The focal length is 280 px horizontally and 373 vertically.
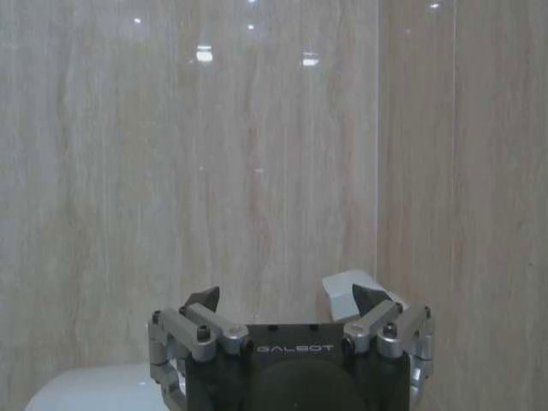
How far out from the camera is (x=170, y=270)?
0.62m

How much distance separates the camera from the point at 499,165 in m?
0.34

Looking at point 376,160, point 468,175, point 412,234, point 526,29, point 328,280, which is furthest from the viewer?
point 376,160

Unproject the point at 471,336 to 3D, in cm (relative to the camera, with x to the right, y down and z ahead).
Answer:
(27.3, 13.4, 38.4)

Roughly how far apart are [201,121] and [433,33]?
0.46m

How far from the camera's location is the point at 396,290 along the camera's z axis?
1.880ft

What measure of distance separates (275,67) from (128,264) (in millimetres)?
464

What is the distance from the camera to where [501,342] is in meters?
0.34

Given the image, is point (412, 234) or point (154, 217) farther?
point (154, 217)

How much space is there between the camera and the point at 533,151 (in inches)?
11.98

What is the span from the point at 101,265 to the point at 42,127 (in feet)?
0.83

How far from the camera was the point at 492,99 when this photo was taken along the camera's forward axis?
355 millimetres

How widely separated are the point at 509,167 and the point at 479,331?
16.7 centimetres

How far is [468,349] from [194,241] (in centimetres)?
51.9

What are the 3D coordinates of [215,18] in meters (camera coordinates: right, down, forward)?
(-0.135, -0.317, 0.619)

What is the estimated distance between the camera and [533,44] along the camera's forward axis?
0.31 meters

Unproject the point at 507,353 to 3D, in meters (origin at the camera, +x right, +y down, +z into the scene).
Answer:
(0.278, 0.131, 0.330)

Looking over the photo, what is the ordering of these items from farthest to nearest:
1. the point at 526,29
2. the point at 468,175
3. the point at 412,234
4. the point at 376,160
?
the point at 376,160 → the point at 412,234 → the point at 468,175 → the point at 526,29

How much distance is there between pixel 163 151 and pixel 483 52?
0.58 m

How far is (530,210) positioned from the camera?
30.5cm

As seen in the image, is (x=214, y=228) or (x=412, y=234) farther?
(x=214, y=228)

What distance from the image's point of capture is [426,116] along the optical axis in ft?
1.59

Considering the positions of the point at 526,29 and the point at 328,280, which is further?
the point at 328,280
